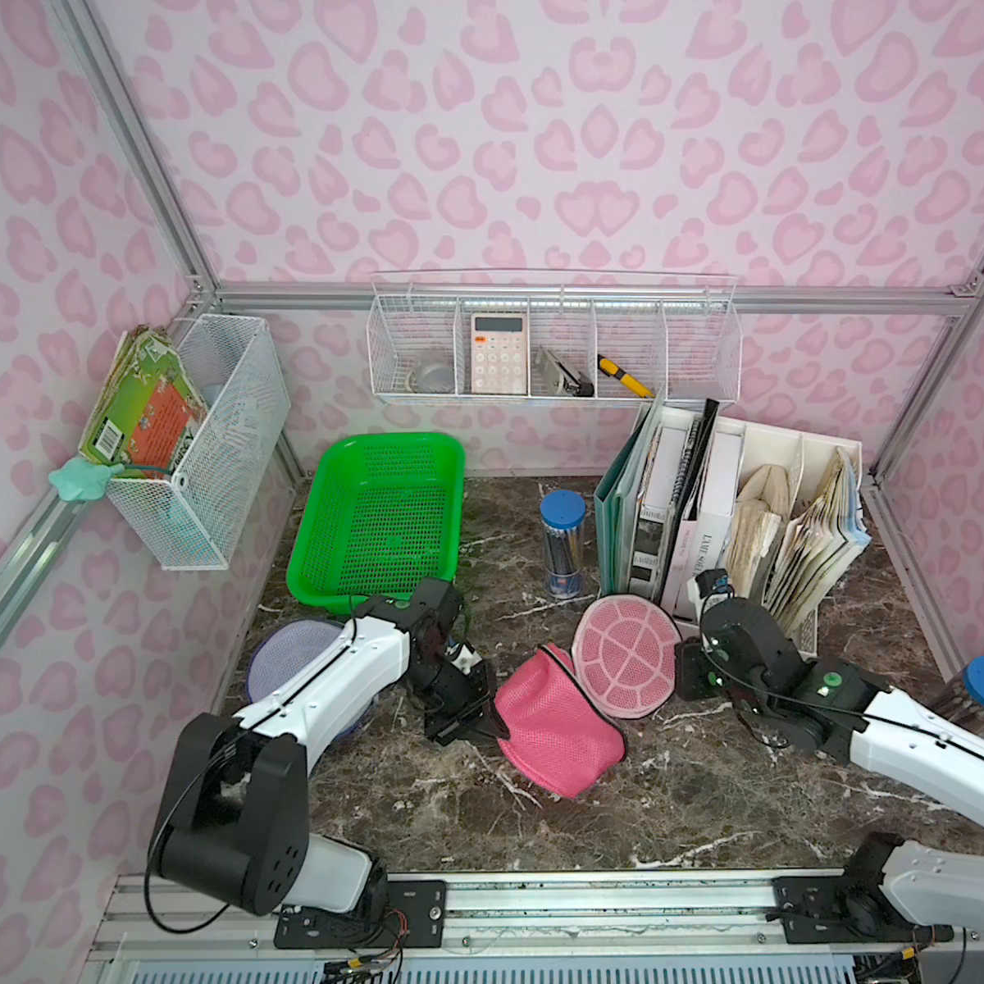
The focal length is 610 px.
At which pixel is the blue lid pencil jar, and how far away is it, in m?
(563, 512), 0.907 m
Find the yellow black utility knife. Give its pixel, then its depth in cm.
(605, 365), 100.4 cm
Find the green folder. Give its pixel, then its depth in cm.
(617, 494), 76.4 cm
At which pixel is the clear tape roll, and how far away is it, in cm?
(430, 377), 94.5 cm
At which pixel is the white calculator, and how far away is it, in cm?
(498, 343), 96.1 cm
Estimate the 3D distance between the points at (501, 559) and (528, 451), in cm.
24.7
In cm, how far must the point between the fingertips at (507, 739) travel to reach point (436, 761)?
14.2
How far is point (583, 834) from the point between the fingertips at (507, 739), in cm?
16.4
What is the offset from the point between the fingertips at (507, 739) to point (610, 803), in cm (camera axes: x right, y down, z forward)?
13.7, 10.1, 3.8
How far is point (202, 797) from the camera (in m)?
0.44
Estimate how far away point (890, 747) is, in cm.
50.6
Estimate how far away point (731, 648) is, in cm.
59.8
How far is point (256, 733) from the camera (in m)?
0.46
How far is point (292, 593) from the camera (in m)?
0.95
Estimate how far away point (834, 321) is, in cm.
102.9
